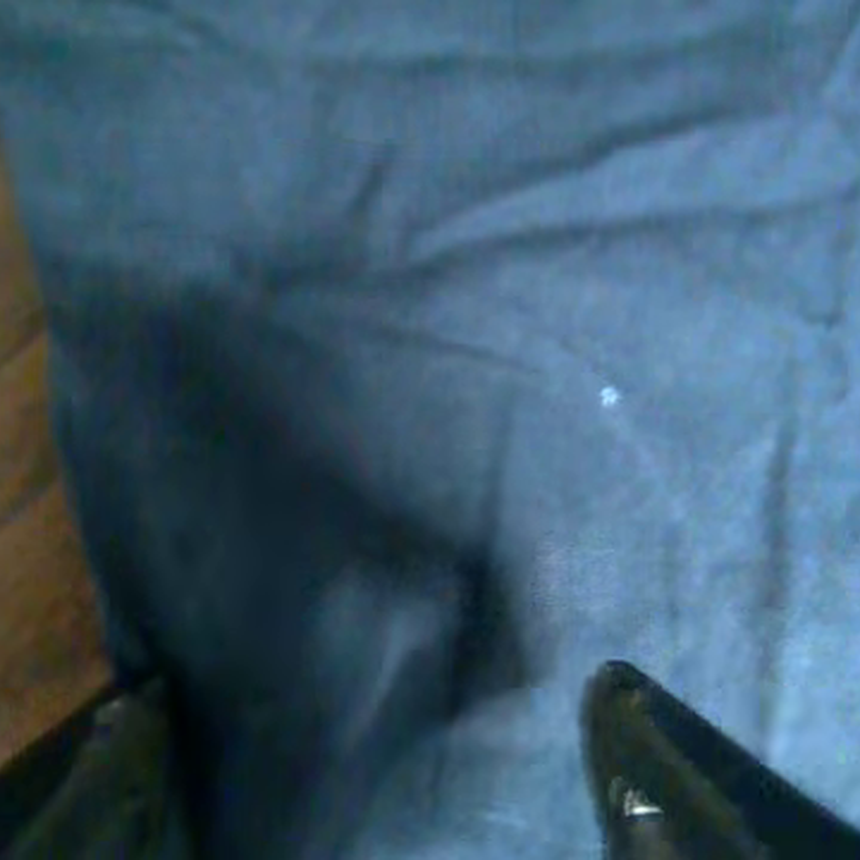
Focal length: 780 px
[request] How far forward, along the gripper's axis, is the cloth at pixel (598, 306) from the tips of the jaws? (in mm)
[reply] 36mm
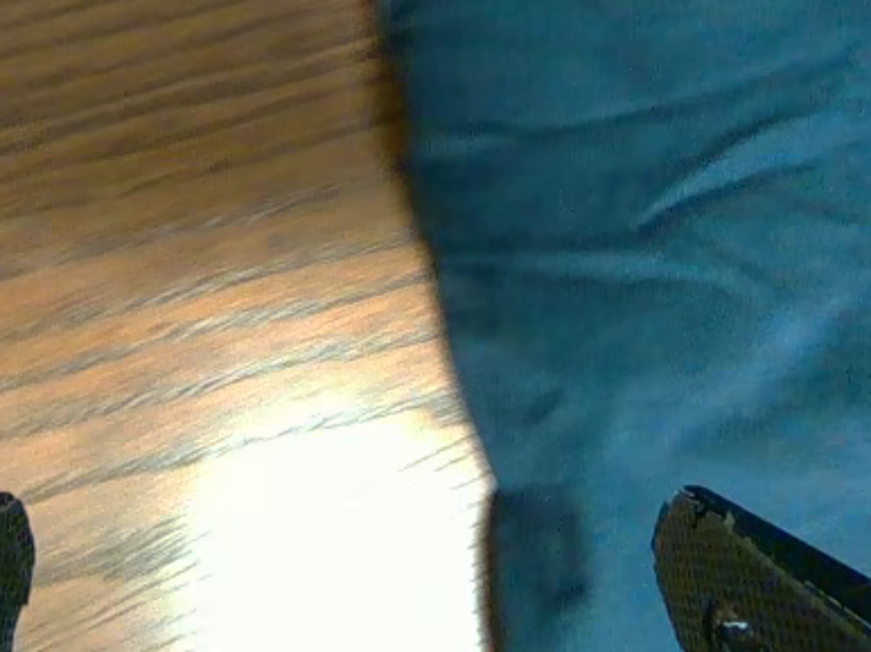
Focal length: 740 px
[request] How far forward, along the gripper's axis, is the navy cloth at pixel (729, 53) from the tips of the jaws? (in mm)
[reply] 113mm
